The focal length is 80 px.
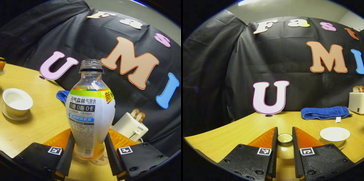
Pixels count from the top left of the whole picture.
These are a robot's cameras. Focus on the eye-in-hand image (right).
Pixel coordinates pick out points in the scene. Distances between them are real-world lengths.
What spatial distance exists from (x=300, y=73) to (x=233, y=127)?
62.1cm

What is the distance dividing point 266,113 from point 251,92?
25.7 centimetres

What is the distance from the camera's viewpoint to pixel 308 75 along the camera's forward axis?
1.910 ft

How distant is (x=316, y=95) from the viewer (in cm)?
57.6

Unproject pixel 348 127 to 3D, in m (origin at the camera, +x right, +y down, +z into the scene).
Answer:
(0.317, 0.189, 0.198)

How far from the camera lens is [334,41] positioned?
0.464 meters

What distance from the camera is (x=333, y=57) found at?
48.6 centimetres

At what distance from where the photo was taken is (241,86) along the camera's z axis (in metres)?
0.697

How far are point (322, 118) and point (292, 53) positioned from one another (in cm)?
60.7

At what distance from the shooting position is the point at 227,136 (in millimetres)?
223

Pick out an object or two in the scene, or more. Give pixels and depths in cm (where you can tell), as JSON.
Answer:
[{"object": "lid", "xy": [285, 138]}, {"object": "worktop", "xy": [245, 130], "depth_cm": 30.0}]

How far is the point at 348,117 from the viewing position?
300 millimetres

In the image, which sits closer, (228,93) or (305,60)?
(305,60)

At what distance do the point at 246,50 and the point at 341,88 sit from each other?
1.018m

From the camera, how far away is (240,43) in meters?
0.718

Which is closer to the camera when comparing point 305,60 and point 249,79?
point 305,60

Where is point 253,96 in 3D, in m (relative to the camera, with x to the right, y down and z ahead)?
(-0.169, 0.060, 0.661)

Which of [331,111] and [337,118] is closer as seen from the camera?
[337,118]
